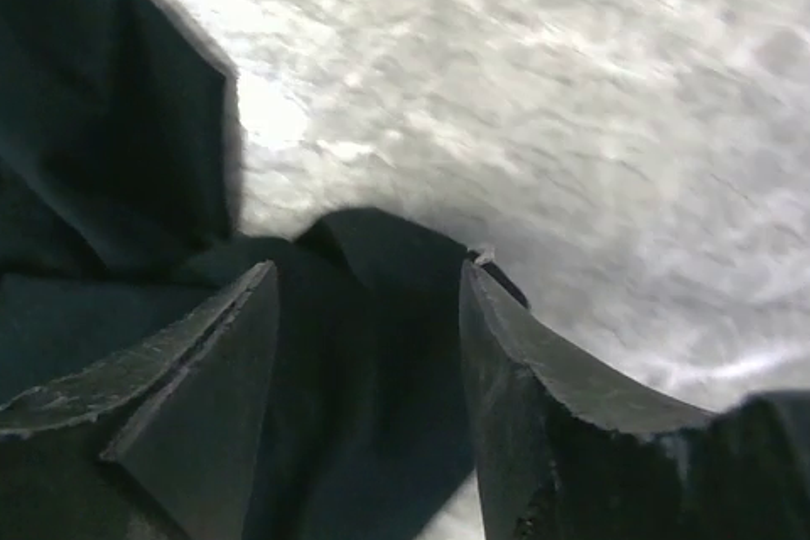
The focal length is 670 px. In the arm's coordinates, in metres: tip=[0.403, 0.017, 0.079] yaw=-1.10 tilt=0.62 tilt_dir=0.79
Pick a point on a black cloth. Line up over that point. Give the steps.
Black cloth: pixel (32, 218)
Spot straight below the gripper: (421, 197)
Error right in the image ≈ -0.117 m
Error up in the image ≈ -0.005 m
Image right, in the arm's axes = (cos(yaw), sin(yaw)) = (cos(-1.10), sin(-1.10)) = (0.454, -0.891)
Image up, in the arm's axes = (-sin(yaw), cos(yaw)) = (0.891, 0.454)
Move = error right × image right + error up × image up = -0.117 × (0.454, -0.891) + (-0.005) × (0.891, 0.454) = (-0.058, 0.102) m
Target = tip + move = (0.403, 0.017) + (-0.058, 0.102) = (0.345, 0.119) m
Distance to move = √((-0.058)² + 0.102²) = 0.117 m
Lined up before moving (within 0.02 m)? 0.117 ≥ 0.02, so no
